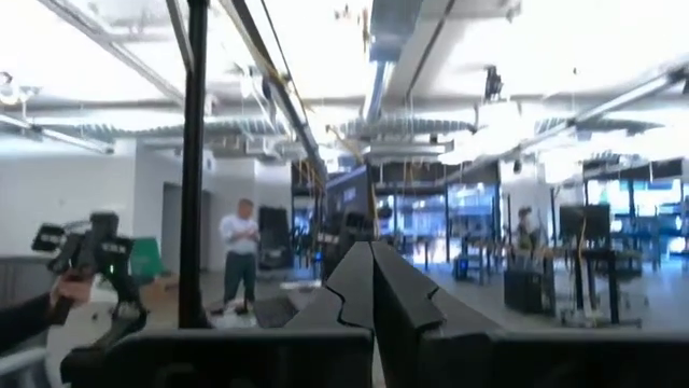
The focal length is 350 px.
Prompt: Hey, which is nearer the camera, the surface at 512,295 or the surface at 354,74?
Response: The surface at 354,74

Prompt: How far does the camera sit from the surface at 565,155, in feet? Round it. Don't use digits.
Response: Seventeen feet

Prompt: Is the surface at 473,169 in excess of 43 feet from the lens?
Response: No

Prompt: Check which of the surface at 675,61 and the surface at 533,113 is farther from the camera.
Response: The surface at 533,113

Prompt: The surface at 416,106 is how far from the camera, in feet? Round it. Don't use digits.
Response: Fifteen feet

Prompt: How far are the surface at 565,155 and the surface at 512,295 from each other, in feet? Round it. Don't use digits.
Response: Seven feet

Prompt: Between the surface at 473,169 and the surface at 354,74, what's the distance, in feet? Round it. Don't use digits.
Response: Nine feet

